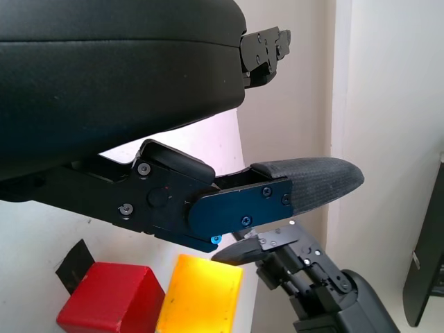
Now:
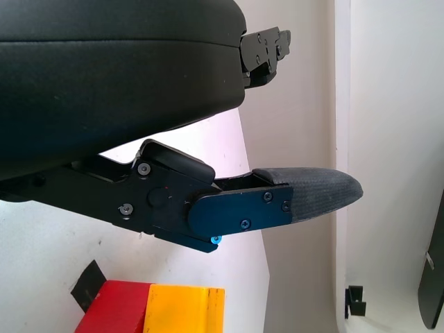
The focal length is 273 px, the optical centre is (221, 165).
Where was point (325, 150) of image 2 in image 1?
[320, 146]
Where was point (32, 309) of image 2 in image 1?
[12, 287]
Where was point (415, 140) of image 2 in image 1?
[408, 139]
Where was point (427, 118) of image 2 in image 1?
[421, 117]
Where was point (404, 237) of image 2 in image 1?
[393, 236]
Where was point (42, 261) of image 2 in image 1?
[25, 235]
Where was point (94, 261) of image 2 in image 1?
[82, 240]
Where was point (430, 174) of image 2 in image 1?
[421, 174]
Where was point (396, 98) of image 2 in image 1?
[392, 97]
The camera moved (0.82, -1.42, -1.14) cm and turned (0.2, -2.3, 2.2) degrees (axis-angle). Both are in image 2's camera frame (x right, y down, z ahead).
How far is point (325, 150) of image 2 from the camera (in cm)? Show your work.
Match in image 1: (320, 146)
Lens distortion: small
Corrected for the turn = (320, 146) rotated by (-0.2, 2.3, -2.2) degrees = (332, 143)
Shift in x = 332 - 325 = 7 px, too small to triangulate
Depth by eye ~ 58.0 cm
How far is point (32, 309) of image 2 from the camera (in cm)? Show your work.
Match in image 1: (12, 287)
Lens distortion: small
Corrected for the turn = (12, 287) rotated by (-0.2, 2.3, -2.2) degrees = (33, 292)
Shift in y = 292 - 309 = -17 px
Pixels from centre = 292 - 165 = 127 px
Depth = (focal length * move down - pixels from centre * move ahead) / shift = (273 * (-1.42) - 127 * (-1.14)) / (-17) = (-387.66 - (-144.78)) / (-17) = -242.88 / (-17) = 14.3 cm
